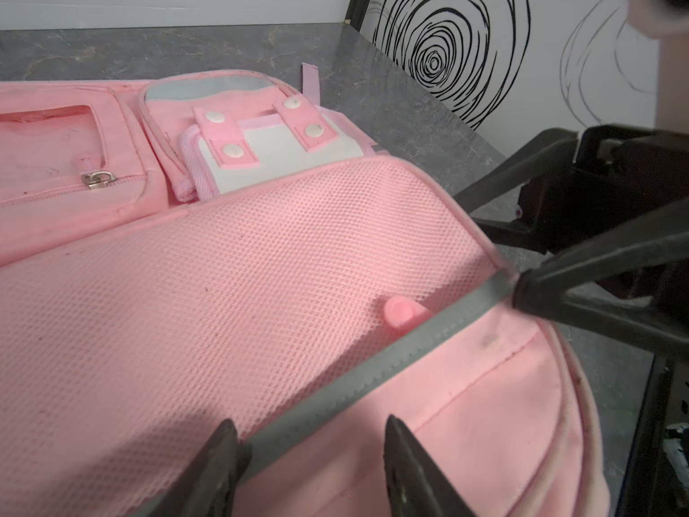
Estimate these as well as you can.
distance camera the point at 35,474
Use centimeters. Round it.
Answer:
Its depth is about 7 cm.
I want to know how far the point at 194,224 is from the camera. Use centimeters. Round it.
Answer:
Approximately 13 cm.
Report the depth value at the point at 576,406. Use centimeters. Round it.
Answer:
I'd estimate 13 cm.
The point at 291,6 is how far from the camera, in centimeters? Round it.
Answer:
Its depth is about 56 cm.
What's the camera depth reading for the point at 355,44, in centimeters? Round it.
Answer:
Approximately 60 cm.
